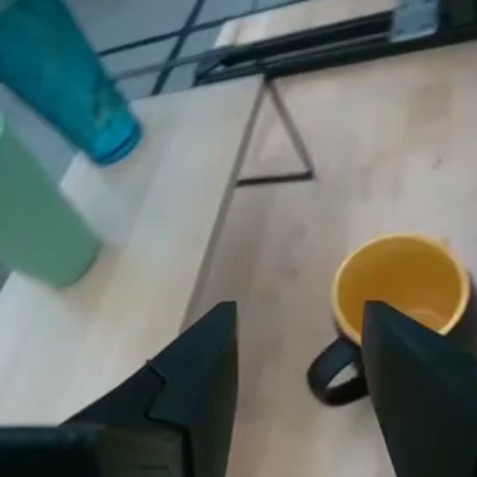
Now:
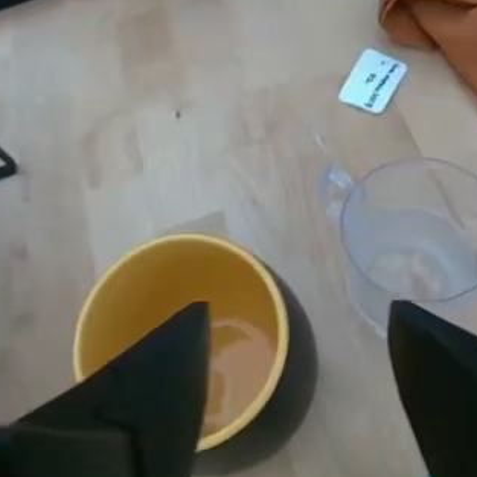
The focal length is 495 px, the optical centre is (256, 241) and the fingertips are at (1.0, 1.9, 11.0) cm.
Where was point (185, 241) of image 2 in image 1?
[414, 239]
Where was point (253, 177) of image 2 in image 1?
out of view
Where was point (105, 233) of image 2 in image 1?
[360, 233]
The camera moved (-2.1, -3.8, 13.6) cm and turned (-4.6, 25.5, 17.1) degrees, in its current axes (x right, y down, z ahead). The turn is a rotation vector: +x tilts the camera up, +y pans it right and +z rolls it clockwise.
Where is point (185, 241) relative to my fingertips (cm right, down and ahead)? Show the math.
Match in image 1: (414, 239)
Lens distortion: small
Corrected for the turn = (414, 239) rotated by (4.6, -25.5, -17.1) degrees = (178, 187)
Shift in y = 187 - 241 = -54 px
Pixels from centre = 187 - 241 = -54 px
Depth = (focal length * move down - pixels from centre * move ahead) / shift = (495 * (-3.8) - (-54) * 13.6) / (-54) = (-1881 - (-734.4)) / (-54) = -1146.6 / (-54) = 21.2 cm
Right of the camera = (x - centre x) * depth / focal length = (185 - 256) * 21.2 / 495 = -3.0 cm
Down from the camera = (y - centre y) * depth / focal length = (241 - 241) * 21.2 / 495 = 0.0 cm
From the fingertips = (right, down, depth) - fingertips = (-3.0, 0.0, 21.2) - (1.0, 1.9, 11.0) = (-4.0, -1.9, 10.2) cm
Between the fingers? no
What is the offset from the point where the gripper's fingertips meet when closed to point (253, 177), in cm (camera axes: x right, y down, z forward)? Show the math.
Match in image 1: out of view, so can't triangulate
Estimated depth ≈ 34.4 cm
Right of the camera = (x - centre x) * depth / focal length = (253 - 256) * 34.4 / 495 = -0.2 cm
Down from the camera = (y - centre y) * depth / focal length = (177 - 241) * 34.4 / 495 = -4.4 cm
From the fingertips = (right, down, depth) - fingertips = (-0.2, -4.4, 34.4) - (1.0, 1.9, 11.0) = (-1.2, -6.3, 23.4) cm
Between the fingers? no
